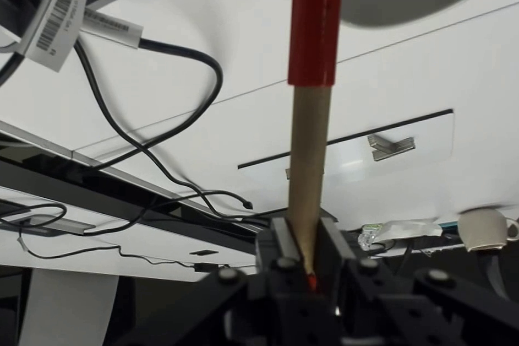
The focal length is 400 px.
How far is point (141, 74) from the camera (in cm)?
39.7
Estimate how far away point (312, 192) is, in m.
0.15
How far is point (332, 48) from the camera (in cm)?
13.1
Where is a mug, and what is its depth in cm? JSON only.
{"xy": [483, 229], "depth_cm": 104.2}
